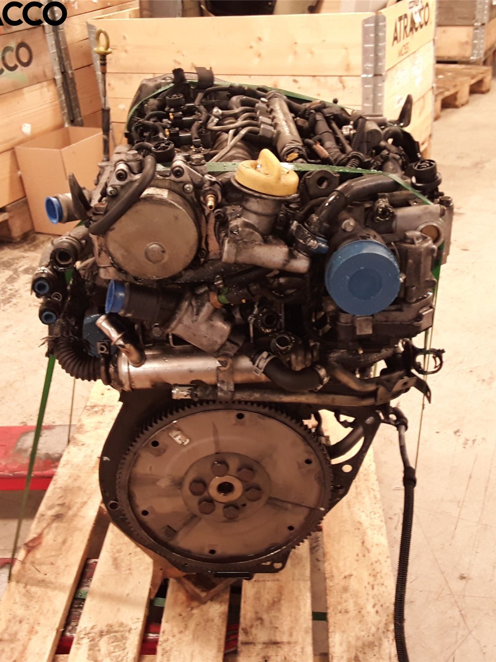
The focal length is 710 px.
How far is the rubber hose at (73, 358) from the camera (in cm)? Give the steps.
Opposite edges: (57, 336), (96, 380)
Real span ≈ 7.1 cm
Apparent span = √((96 − 57)² + (380 − 336)²) = 59 px
Distance from the camera = focal length × real span ÷ apparent span = 710 × 7.1 ÷ 59 = 85.4 cm
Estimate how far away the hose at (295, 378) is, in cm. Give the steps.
Opposite edges: (263, 368), (326, 381)
Real span ≈ 7.6 cm
Apparent span = √((326 − 263)² + (381 − 368)²) = 64 px
Distance from the camera = focal length × real span ÷ apparent span = 710 × 7.6 ÷ 64 = 84.3 cm
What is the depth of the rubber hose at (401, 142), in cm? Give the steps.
Opposite edges: (386, 128), (420, 159)
Real span ≈ 6.1 cm
Apparent span = √((420 − 386)² + (159 − 128)²) = 46 px
Distance from the camera = focal length × real span ÷ apparent span = 710 × 6.1 ÷ 46 = 94.2 cm
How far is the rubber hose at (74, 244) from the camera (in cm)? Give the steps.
Opposite edges: (50, 259), (89, 234)
Real span ≈ 5.3 cm
Apparent span = √((89 − 50)² + (259 − 234)²) = 46 px
Distance from the camera = focal length × real span ÷ apparent span = 710 × 5.3 ÷ 46 = 81.8 cm
